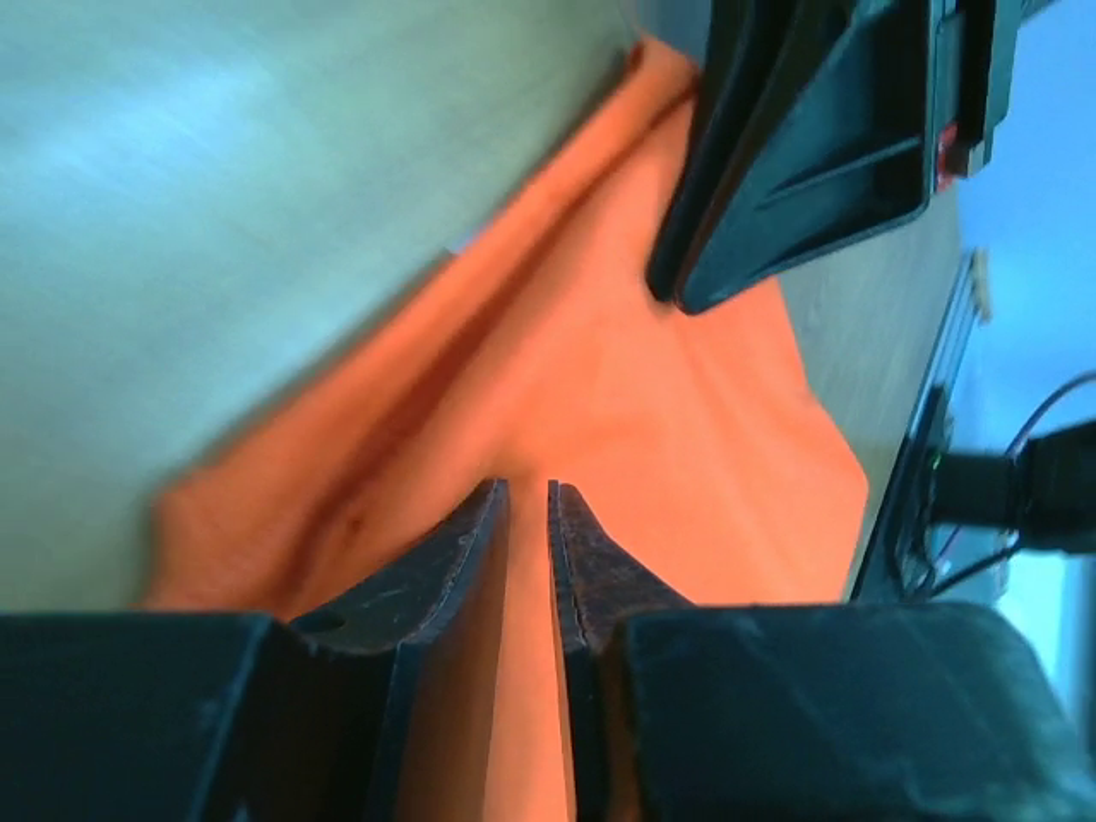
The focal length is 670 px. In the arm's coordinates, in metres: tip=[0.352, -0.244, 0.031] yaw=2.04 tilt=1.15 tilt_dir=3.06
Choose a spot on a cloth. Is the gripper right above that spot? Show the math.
Cloth: pixel (535, 367)
Spot straight below the gripper: (473, 488)
Error right in the image: about 0.010 m
Error up in the image: about 0.029 m
Image right, in the arm's axes = (cos(yaw), sin(yaw)) = (cos(2.04), sin(2.04)) = (-0.452, 0.892)
Image up, in the arm's axes = (-sin(yaw), cos(yaw)) = (-0.892, -0.452)
Move = error right * image right + error up * image up = 0.010 * (-0.452, 0.892) + 0.029 * (-0.892, -0.452) = (-0.030, -0.004) m
Target = tip + move = (0.352, -0.244) + (-0.030, -0.004) = (0.322, -0.248) m
Distance to move = sqrt((-0.030)^2 + (-0.004)^2) = 0.030 m
Lined up (within 0.02 m)? 0.030 >= 0.02, so no
